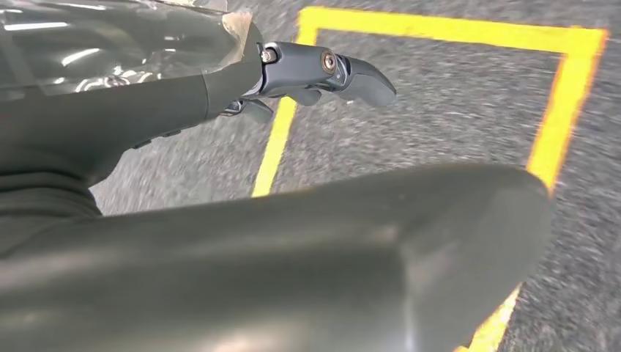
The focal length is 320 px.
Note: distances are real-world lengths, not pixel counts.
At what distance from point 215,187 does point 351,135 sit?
0.254 meters

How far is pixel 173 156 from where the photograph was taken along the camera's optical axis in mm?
594

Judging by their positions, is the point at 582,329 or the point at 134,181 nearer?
the point at 582,329

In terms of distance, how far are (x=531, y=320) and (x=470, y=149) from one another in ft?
0.729

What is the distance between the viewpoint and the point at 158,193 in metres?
0.597

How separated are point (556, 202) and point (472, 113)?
0.490ft

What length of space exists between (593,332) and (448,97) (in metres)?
0.329

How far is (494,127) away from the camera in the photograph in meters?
0.413

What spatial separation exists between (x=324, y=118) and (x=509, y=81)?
0.257m

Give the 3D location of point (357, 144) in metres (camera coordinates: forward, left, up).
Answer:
(0.472, -0.069, 0.051)

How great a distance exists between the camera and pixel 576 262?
0.371 metres

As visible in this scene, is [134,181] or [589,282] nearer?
[589,282]

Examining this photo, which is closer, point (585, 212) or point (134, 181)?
point (585, 212)

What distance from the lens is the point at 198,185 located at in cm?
56.8

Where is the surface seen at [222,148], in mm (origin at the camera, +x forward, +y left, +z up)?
(556, 157, 54)

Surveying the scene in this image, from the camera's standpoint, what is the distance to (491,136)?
0.414 metres

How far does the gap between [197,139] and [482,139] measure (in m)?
0.466

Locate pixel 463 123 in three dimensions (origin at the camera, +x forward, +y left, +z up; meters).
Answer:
(0.427, -0.207, 0.075)

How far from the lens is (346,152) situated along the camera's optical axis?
47.7 cm

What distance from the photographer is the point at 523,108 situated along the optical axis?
403mm

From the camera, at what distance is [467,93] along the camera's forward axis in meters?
0.427
